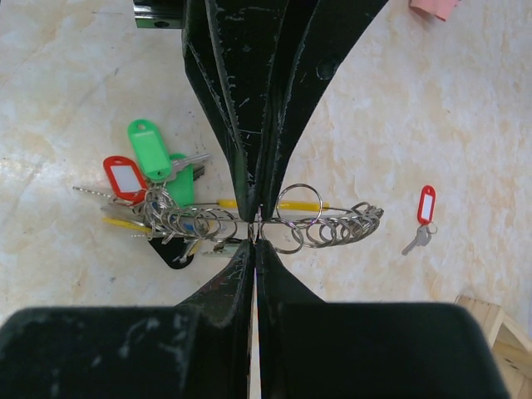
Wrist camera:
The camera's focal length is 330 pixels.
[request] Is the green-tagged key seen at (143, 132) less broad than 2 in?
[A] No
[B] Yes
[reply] B
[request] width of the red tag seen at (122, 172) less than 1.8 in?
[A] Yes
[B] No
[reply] A
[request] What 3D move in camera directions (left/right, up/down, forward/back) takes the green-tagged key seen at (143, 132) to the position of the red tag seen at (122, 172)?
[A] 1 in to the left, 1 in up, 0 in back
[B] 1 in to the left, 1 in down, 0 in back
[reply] B
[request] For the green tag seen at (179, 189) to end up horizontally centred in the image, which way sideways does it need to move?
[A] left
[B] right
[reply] B
